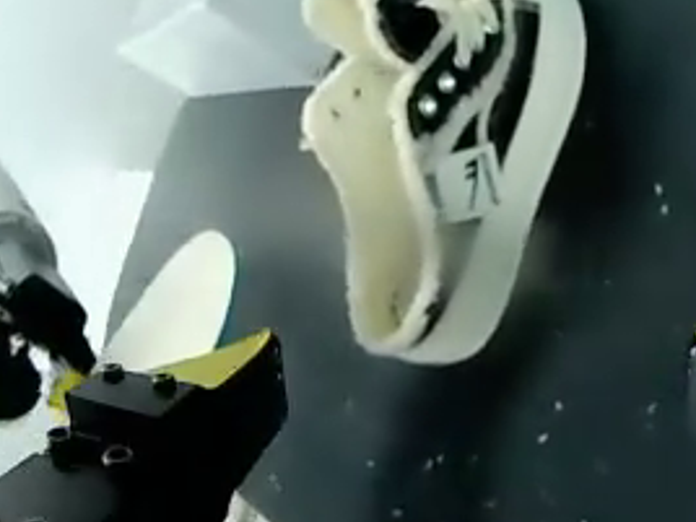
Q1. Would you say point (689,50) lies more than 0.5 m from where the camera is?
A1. no

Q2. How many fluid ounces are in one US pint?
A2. There are 16 US fluid ounces in one US pint.

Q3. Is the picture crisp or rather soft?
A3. Rather soft and blurry

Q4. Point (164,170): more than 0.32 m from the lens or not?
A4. yes

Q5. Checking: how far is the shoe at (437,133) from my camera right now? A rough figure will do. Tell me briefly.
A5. About 0.24 m.

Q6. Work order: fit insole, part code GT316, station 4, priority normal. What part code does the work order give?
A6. The part code is GT316.

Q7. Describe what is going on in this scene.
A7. A cream and black shoe lies on a dark surface scattered with small pale specks. A black gripper with a yellow part reaches in from the lower left, next to a flat, pale piece with a rounded end. The upper left of the view is pale and bright.

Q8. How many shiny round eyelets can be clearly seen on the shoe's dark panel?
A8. Two

